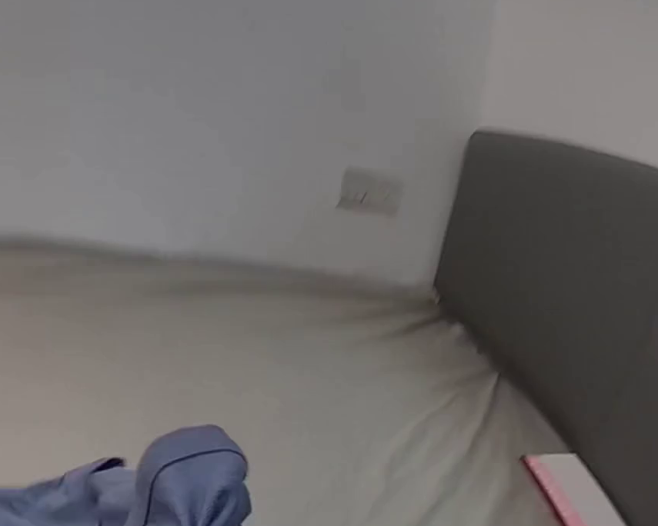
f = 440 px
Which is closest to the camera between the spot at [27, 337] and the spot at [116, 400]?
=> the spot at [116, 400]
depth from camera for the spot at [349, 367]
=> 800 millimetres
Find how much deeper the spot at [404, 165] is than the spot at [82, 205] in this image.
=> 186 millimetres
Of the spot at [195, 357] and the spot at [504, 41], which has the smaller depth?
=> the spot at [195, 357]
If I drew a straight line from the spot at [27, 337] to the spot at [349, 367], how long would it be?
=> 596 millimetres
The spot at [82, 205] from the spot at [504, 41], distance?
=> 1282 millimetres
